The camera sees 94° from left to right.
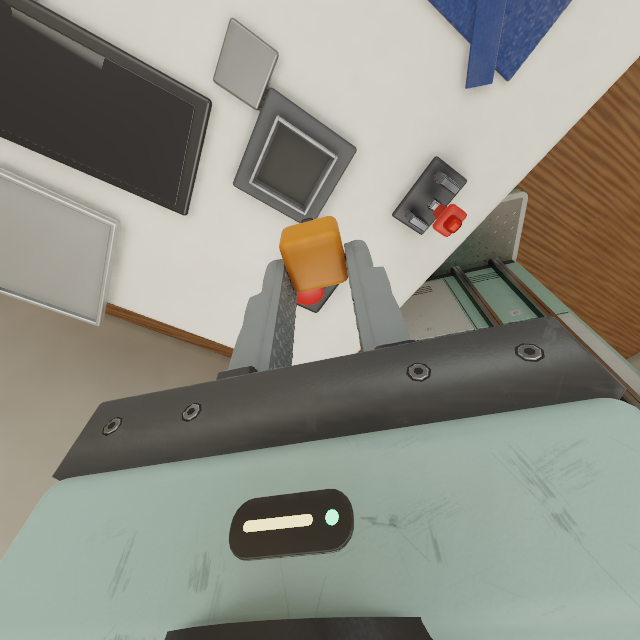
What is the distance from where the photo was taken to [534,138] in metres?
0.374

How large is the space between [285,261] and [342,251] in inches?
1.03

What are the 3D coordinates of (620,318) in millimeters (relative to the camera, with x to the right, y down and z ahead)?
(1583, -8, 1553)

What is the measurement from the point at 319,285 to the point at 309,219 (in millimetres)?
31

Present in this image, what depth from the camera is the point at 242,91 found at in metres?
0.331

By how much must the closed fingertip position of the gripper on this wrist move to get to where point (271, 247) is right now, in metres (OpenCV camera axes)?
(-0.075, -0.086, 0.310)

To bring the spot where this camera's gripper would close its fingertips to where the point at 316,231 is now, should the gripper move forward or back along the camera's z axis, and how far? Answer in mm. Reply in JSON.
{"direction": "back", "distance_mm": 22}

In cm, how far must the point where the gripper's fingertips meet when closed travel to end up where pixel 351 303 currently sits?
38.7

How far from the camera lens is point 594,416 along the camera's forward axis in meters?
0.044

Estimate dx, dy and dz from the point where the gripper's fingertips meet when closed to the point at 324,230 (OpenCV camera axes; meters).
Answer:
(0.002, -0.012, -0.023)

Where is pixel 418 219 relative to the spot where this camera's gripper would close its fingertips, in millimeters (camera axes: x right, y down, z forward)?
(131, -106, 240)

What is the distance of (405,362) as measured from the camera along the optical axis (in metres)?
0.062

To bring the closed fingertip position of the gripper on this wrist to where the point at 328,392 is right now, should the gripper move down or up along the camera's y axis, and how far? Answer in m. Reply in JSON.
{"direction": "down", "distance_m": 0.042}

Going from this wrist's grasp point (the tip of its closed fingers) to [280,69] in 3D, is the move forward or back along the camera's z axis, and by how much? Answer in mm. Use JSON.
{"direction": "forward", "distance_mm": 176}

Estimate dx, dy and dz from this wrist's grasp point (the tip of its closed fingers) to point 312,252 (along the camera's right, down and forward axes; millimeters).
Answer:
(-3, -3, -20)

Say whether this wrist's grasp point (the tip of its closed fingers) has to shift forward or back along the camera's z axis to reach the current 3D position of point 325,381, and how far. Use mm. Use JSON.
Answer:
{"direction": "back", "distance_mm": 87}

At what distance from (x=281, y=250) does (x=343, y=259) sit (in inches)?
1.11

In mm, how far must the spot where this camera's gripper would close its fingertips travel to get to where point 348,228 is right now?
316

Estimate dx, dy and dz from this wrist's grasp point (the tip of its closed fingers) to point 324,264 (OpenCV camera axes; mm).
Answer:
(2, 2, -16)

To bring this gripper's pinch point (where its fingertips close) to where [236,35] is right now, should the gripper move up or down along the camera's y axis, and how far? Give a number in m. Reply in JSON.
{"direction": "up", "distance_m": 0.265}
